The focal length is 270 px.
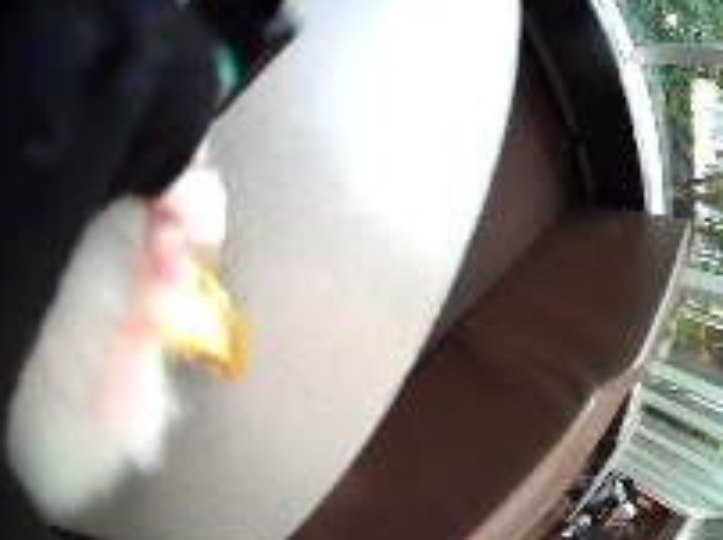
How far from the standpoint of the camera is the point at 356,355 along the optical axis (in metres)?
0.078

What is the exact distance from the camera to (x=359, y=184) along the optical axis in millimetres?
68

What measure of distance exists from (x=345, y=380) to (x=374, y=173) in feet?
0.196

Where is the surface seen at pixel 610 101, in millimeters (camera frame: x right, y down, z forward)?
(723, -529, 513)

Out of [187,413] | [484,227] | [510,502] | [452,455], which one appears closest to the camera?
[187,413]

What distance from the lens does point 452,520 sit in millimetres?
324

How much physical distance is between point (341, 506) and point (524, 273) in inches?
29.08

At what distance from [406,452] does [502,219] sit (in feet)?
2.072

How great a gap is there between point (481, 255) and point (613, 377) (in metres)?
0.430

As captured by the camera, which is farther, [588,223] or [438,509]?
[588,223]

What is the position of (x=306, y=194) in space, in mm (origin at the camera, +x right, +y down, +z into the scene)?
(-14, -18, 64)

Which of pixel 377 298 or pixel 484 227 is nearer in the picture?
pixel 377 298

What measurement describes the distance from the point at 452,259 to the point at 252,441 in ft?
0.272

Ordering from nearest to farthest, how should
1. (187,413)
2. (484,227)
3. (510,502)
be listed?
(187,413), (510,502), (484,227)

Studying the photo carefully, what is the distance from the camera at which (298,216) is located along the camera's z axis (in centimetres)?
6.5

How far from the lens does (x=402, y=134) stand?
6.9cm

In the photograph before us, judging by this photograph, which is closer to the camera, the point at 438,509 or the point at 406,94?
the point at 406,94

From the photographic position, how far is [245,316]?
0.065 metres

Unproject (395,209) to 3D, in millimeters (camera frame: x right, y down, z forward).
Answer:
(9, -17, 73)

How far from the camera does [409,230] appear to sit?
7.6 centimetres

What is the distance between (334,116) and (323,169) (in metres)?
0.014

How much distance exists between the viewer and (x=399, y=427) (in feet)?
1.785

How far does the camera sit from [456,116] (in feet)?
0.242
